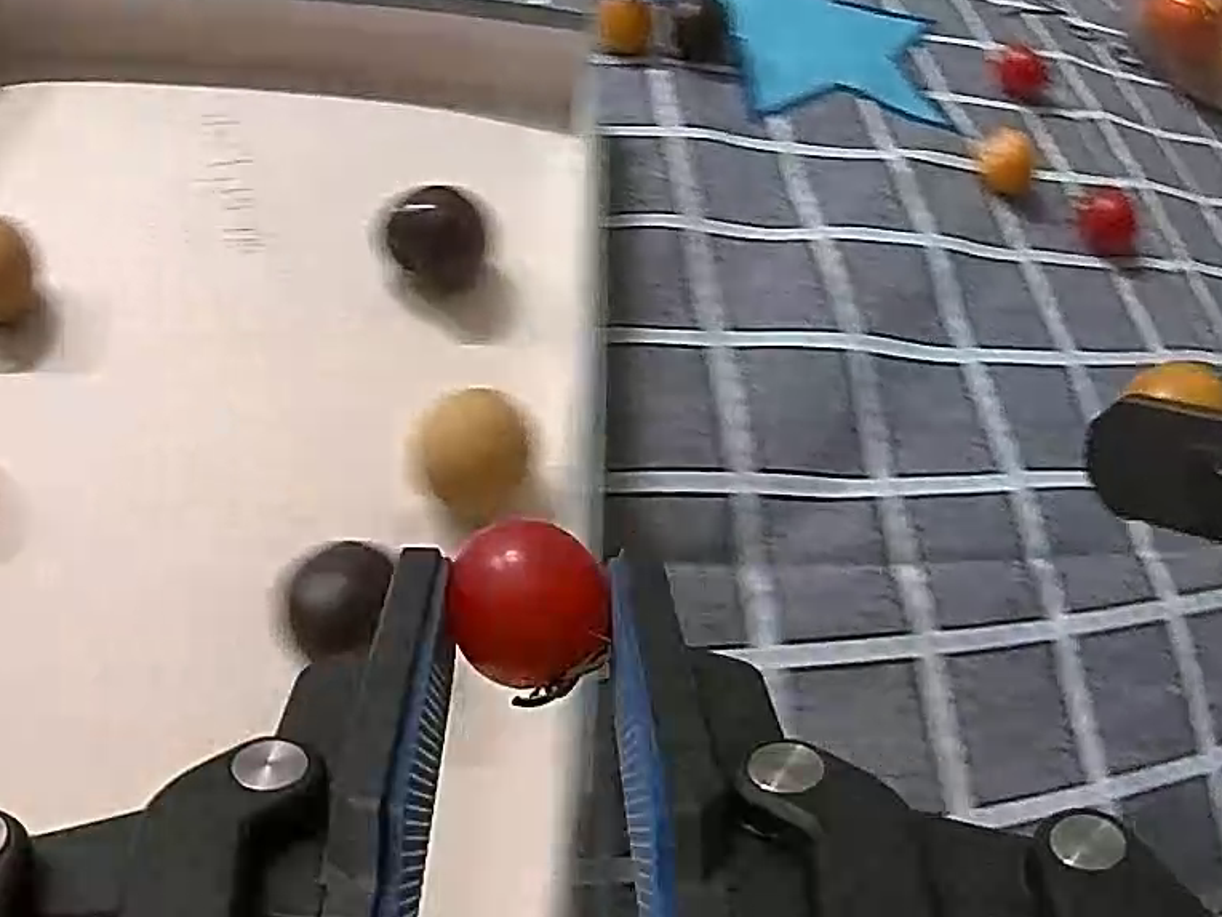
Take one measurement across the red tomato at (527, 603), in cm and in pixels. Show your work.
Actual size ≈ 2.0 cm
Opposite edges: (480, 532), (572, 670)
Apparent size = √((572 − 480)² + (670 − 532)²) = 166 px
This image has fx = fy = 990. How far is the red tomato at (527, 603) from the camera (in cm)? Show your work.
Depth = focal length × actual size ÷ apparent size = 990 × 2.0 ÷ 166 = 11.9 cm
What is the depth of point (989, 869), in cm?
6.7
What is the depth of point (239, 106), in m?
0.290
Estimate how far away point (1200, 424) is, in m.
0.118
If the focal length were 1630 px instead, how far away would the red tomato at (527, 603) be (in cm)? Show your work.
Depth = focal length × actual size ÷ apparent size = 1630 × 2.0 ÷ 166 = 19.6 cm
